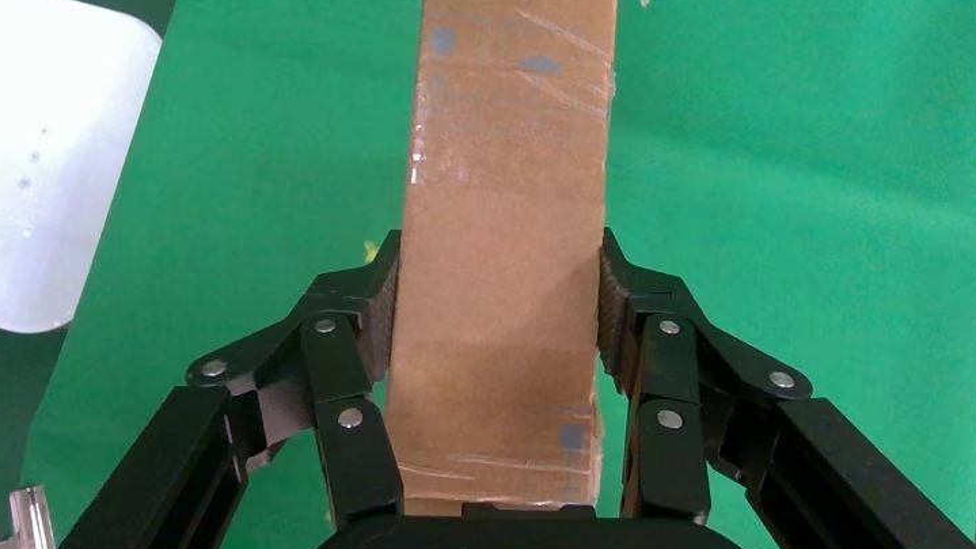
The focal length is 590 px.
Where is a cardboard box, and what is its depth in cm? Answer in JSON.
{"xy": [494, 420], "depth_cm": 14.1}
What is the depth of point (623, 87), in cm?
39.0
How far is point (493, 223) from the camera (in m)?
0.15
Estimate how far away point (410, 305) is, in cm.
14.4
